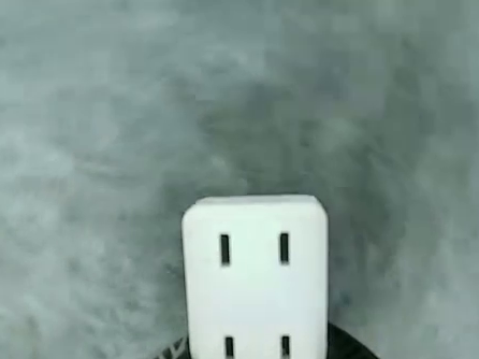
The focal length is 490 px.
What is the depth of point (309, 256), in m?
0.090
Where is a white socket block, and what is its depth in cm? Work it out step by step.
Pixel: (256, 250)
Endpoints: (188, 317), (327, 317)
Apparent size = 327 - 188 = 139 px
Real size ≈ 2.8 cm
Distance from the camera = focal length × real size / apparent size = 490 × 2.8 / 139 = 9.9 cm
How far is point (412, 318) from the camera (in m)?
0.111
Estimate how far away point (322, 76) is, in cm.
8.8
